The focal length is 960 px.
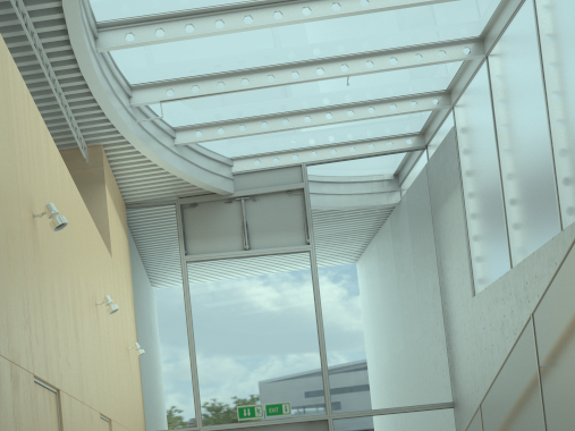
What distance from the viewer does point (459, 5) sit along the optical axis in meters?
11.3

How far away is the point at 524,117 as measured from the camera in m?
11.0

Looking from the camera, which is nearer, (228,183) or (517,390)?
(517,390)

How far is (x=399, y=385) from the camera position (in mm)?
14589

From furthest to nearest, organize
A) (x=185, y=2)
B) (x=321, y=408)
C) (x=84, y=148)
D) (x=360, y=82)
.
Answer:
(x=321, y=408), (x=360, y=82), (x=84, y=148), (x=185, y=2)

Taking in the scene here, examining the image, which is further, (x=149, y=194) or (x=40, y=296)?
(x=149, y=194)

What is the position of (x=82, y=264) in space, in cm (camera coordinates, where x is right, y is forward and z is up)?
(-185, 876, -45)

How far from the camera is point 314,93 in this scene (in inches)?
520

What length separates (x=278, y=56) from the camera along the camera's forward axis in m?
11.8

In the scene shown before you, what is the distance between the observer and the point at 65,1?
27.7 ft

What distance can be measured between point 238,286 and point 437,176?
3.40m

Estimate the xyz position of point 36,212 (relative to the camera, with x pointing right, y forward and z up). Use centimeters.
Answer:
(-169, 663, 1)

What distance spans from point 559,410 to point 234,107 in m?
8.17

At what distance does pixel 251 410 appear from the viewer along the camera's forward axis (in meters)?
14.3

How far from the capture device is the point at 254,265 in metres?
14.9

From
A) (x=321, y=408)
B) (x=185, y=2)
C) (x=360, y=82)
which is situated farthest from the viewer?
(x=321, y=408)

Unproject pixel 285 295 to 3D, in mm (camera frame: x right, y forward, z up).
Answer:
(-35, 14855, -1229)

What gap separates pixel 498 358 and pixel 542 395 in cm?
623

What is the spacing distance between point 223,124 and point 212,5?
3.53m

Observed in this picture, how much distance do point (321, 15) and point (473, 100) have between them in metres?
3.30

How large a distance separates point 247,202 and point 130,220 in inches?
71.5

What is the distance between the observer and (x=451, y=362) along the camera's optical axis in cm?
1454

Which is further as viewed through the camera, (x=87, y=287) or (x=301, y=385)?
(x=301, y=385)
